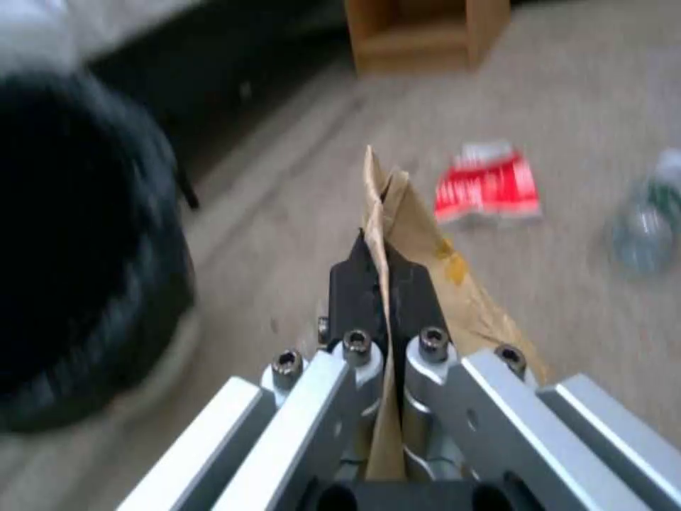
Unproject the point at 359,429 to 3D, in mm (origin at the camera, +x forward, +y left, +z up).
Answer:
(91, -5, -34)

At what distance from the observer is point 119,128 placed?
300 mm

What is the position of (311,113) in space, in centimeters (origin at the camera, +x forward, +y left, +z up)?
(95.7, 8.3, 29.8)

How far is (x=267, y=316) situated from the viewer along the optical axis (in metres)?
0.522

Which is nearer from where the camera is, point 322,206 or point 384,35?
point 322,206

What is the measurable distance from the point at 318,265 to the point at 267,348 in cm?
13.3

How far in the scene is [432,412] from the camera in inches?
3.47

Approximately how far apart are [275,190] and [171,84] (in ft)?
1.064

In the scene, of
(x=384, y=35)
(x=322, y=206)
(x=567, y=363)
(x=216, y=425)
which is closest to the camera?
(x=216, y=425)

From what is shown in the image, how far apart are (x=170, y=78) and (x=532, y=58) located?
829mm

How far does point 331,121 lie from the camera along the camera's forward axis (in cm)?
88.6

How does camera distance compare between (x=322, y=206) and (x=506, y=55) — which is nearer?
(x=322, y=206)

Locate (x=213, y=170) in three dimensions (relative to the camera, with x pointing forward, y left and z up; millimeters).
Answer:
(913, 342, 170)

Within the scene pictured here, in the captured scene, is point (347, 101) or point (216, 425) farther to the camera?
point (347, 101)

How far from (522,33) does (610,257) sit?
2.095 ft

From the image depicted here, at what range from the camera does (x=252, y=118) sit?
1072 mm

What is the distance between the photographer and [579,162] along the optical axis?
0.524 metres

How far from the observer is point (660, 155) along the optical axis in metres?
0.485

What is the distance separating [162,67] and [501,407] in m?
0.905

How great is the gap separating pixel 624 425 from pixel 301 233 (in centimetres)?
57.9

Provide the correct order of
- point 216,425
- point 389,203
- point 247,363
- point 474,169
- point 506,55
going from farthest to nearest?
point 506,55
point 474,169
point 247,363
point 389,203
point 216,425

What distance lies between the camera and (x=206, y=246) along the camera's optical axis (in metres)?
0.694

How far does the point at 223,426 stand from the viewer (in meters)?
0.068
